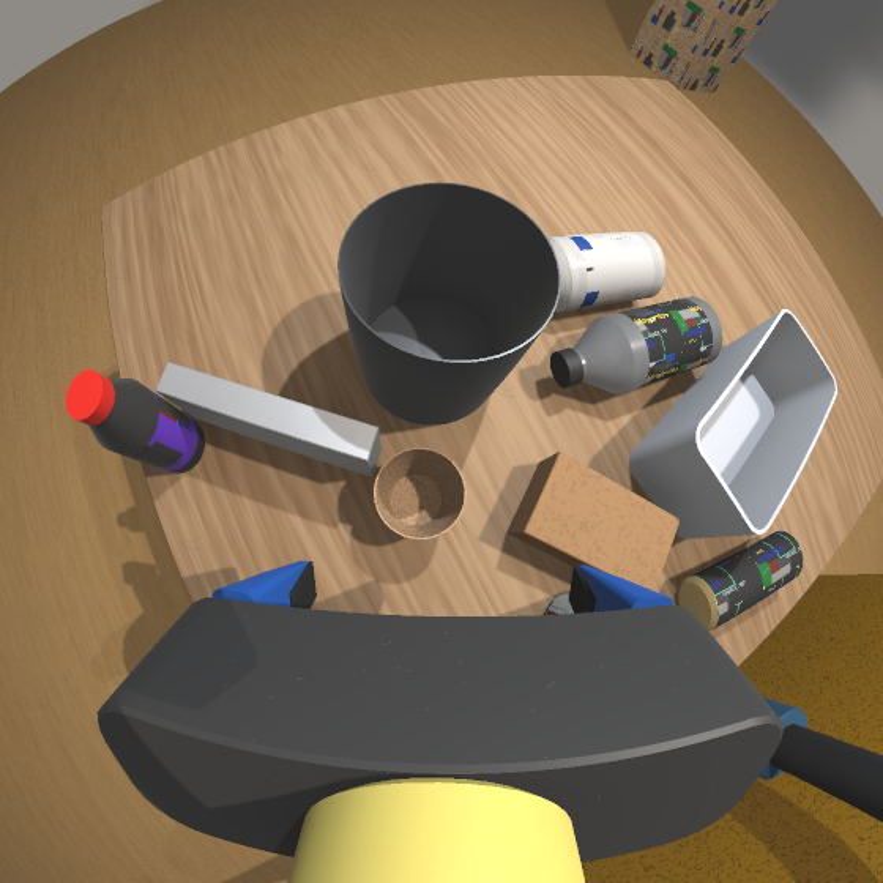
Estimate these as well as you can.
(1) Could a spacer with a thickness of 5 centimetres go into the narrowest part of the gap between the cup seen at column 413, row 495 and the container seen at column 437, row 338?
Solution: No
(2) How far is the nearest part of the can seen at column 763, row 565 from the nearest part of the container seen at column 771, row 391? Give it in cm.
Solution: 3
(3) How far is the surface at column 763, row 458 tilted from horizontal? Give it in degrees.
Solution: 90
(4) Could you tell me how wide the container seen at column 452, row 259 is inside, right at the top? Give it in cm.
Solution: 12
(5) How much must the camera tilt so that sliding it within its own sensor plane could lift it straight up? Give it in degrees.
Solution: 76
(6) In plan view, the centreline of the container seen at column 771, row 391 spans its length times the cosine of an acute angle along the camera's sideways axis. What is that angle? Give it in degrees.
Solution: 40
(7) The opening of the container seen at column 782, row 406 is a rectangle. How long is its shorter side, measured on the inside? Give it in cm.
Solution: 9
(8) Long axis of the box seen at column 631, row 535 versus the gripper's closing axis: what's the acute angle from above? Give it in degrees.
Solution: 26
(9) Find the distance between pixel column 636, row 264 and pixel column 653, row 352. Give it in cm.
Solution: 9
